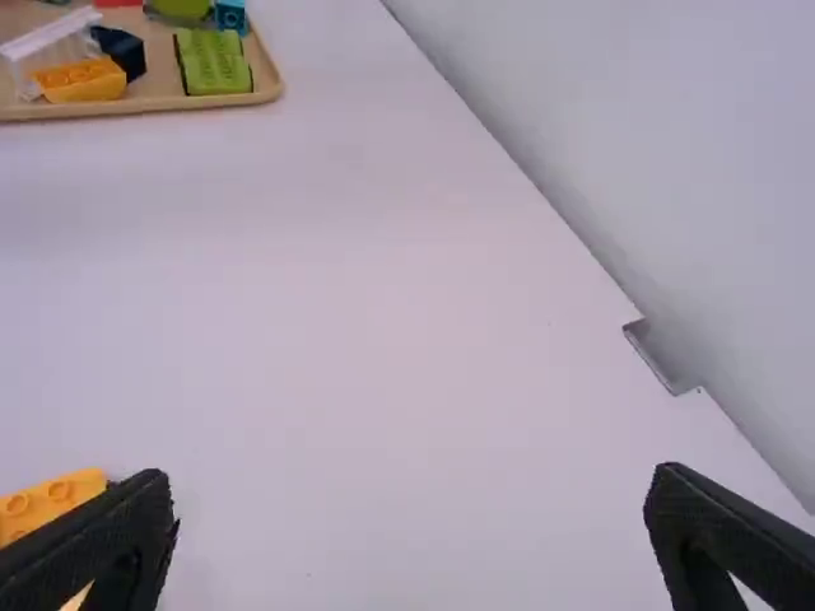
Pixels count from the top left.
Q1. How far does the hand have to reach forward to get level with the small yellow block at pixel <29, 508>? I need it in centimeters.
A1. around 8.9 centimeters

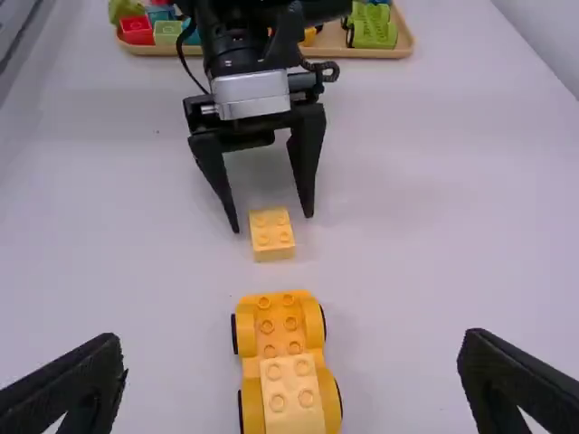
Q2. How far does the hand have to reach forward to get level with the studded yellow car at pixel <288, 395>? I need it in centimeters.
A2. around 6.2 centimeters

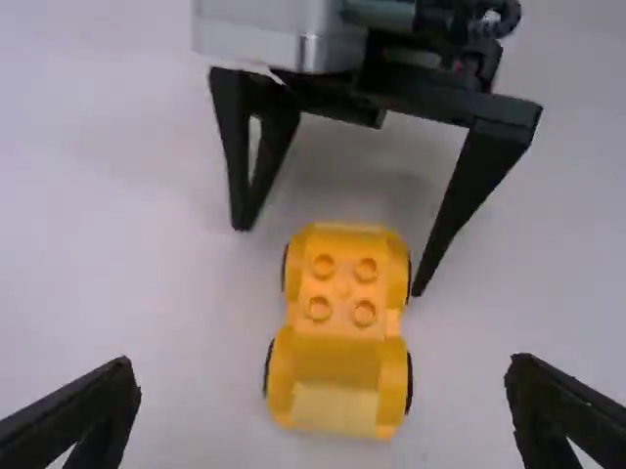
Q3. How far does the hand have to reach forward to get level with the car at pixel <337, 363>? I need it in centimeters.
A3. around 3.5 centimeters

